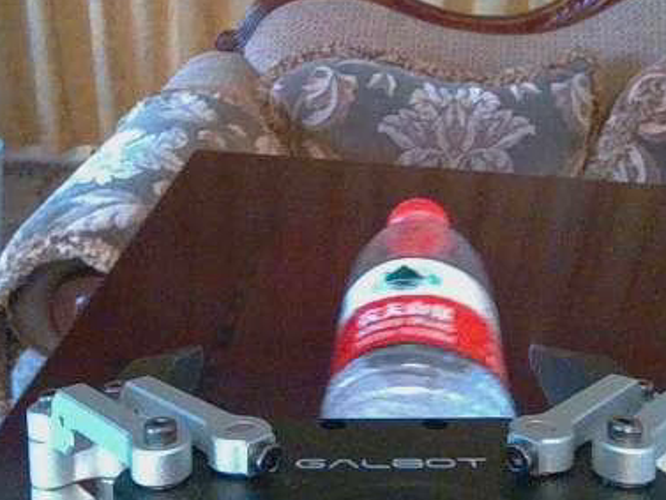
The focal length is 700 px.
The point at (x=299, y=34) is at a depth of 1.53 meters.
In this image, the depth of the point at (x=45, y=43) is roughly 2.16 meters.
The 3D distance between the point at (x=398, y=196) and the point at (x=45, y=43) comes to 2.03 meters.
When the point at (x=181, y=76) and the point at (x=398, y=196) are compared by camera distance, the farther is the point at (x=181, y=76).
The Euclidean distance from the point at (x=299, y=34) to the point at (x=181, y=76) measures 0.28 meters.
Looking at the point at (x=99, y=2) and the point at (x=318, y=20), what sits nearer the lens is the point at (x=318, y=20).
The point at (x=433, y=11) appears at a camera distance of 1.58 meters.
